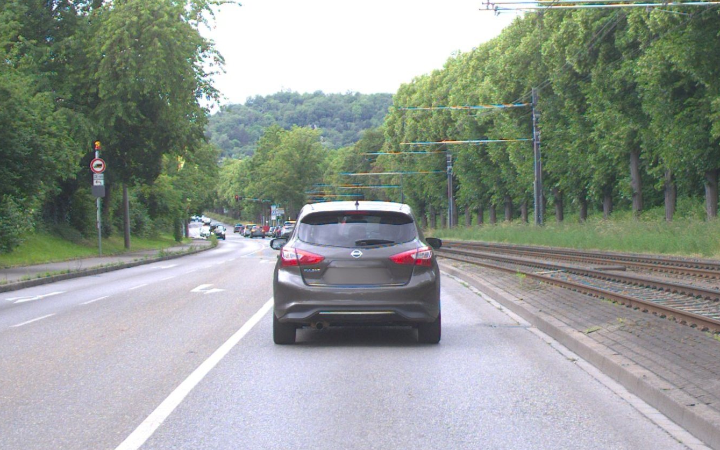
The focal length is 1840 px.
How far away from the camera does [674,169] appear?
76202mm

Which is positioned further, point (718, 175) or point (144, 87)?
point (144, 87)

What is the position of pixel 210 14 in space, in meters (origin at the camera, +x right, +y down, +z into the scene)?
(-6.44, -9.02, 79.60)

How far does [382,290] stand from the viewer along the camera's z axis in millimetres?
18327

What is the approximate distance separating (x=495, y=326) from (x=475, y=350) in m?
3.83

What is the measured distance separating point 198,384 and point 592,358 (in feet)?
14.2

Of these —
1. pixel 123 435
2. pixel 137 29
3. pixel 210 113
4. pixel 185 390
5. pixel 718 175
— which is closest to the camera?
pixel 123 435

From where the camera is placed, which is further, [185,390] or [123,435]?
[185,390]

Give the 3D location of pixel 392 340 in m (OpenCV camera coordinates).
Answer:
(0.35, 1.23, 19.91)

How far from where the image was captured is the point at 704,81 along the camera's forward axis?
2642 inches

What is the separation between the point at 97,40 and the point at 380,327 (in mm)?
60409

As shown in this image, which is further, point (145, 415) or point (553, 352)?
point (553, 352)

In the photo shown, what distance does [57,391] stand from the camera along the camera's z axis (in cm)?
1450

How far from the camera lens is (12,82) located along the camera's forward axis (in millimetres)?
48785

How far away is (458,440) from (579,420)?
52.7 inches

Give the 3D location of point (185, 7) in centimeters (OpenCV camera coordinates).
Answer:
(-724, -897, 7680)

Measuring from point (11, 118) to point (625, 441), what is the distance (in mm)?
38903

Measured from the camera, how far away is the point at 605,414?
12.8 metres

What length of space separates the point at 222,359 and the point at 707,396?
593 cm

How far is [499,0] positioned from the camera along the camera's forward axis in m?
39.4

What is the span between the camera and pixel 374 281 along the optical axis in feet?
60.6

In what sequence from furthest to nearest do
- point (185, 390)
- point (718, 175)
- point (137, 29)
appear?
point (137, 29)
point (718, 175)
point (185, 390)

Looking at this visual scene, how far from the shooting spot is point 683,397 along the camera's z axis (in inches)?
502
